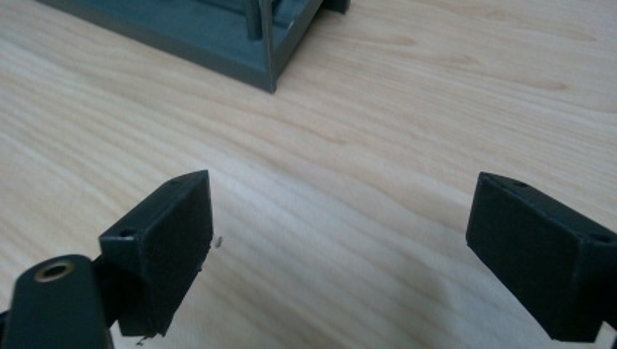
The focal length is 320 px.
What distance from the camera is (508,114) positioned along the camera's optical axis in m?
0.157

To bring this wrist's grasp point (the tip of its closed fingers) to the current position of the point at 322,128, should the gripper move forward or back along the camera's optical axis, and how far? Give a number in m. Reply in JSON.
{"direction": "forward", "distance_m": 0.040}

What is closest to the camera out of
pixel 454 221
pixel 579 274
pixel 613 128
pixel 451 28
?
pixel 579 274

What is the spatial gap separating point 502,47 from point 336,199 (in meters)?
0.150

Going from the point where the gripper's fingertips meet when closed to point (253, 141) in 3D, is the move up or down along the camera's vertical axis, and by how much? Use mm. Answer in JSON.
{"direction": "up", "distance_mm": 22}

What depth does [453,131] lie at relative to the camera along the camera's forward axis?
0.495ft

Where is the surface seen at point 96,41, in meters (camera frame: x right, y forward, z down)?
(-0.133, 0.197, -0.083)

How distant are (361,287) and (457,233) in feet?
0.144

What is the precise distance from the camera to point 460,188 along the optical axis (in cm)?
13.3

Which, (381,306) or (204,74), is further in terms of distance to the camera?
(204,74)

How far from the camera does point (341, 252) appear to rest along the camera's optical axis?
0.386 ft

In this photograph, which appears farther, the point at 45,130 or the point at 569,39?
the point at 569,39

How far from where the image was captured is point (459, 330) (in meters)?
0.103

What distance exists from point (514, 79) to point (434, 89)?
47 mm

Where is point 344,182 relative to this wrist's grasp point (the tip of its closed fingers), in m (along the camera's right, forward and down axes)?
(0.007, 0.023, -0.003)

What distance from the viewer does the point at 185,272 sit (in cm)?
7.7

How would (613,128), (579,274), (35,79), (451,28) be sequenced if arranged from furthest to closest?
(451,28)
(35,79)
(613,128)
(579,274)

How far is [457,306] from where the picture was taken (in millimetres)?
107

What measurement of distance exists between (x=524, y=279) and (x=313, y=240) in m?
0.067

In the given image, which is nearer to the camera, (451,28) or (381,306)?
(381,306)

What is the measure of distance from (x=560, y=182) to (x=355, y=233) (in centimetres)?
9.3

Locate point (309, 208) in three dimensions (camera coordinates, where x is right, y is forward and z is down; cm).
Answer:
(0.1, 12.8, 1.4)

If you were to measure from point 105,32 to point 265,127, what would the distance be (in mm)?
138

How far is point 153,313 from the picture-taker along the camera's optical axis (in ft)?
0.209

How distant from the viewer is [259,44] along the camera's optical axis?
6.45 inches

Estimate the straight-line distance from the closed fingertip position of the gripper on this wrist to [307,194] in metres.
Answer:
0.021

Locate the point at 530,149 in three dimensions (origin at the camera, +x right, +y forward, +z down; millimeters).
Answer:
(102, 145, -12)
